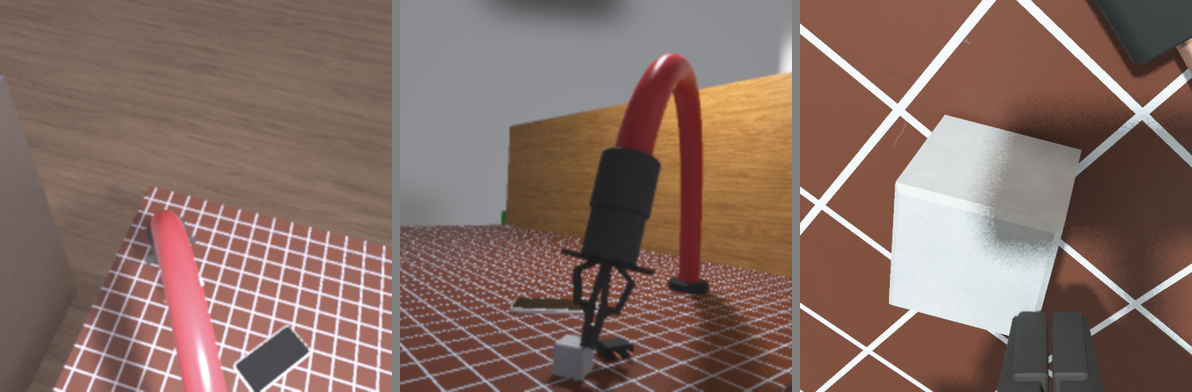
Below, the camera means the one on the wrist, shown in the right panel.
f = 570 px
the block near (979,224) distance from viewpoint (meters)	0.119
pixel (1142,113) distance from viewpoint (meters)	0.135
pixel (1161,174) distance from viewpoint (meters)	0.143
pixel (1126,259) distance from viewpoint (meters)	0.160
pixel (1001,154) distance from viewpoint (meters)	0.135
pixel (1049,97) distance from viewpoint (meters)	0.139
